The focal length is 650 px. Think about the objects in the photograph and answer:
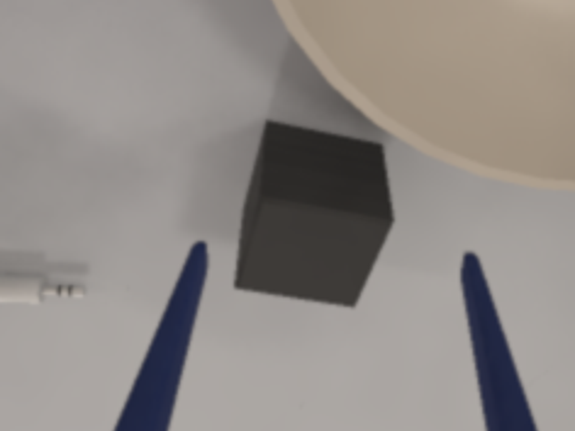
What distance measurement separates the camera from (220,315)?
244mm

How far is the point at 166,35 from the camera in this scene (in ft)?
0.55

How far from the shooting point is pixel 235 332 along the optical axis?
0.25 m

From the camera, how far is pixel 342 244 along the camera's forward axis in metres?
0.17

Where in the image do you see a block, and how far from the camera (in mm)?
(313, 215), 162 mm

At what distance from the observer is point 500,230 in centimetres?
21.2

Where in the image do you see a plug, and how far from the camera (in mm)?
(23, 288), 225 mm
